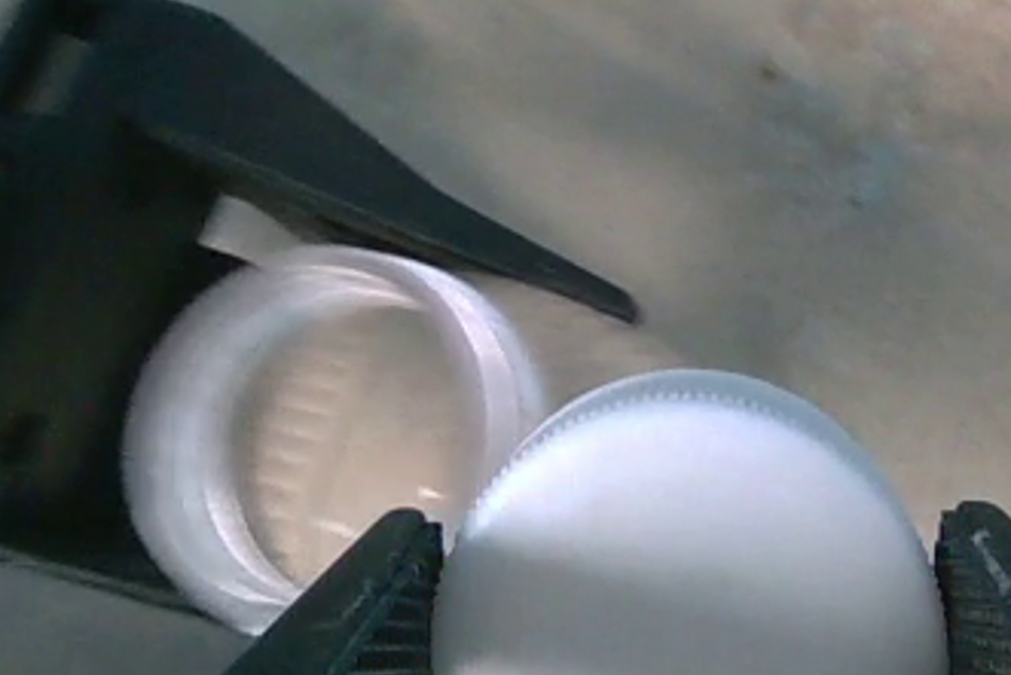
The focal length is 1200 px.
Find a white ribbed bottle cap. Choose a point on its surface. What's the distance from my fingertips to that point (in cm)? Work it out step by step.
Where the fingertips would meet: pixel (690, 568), depth ≈ 9.6 cm
White ribbed bottle cap: pixel (688, 612), depth ≈ 8.7 cm
Ahead = object depth − fingertip depth = 8.7 − 9.6 = -0.9 cm
Right of the fingertips ≈ 0.0 cm
Down from the fingertips ≈ 0.0 cm
Straight-line distance = √(ahead² + right² + down²) = √((-0.9)² + 0.0² + 0.0²) = 0.9 cm
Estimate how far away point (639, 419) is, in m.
0.09
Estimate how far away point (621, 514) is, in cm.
8.8
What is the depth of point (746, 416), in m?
0.09
